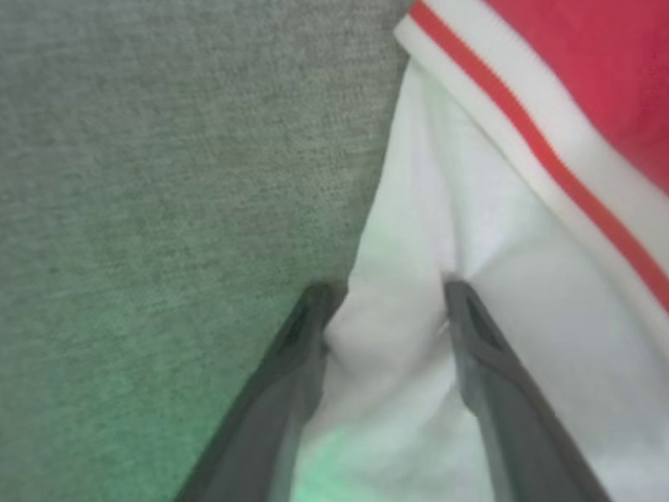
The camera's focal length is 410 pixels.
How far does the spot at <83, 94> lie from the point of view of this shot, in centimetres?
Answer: 9
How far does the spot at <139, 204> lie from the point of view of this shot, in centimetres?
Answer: 9
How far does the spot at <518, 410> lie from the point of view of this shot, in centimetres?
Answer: 7
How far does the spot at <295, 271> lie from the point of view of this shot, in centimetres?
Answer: 10
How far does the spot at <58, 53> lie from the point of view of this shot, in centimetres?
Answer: 9
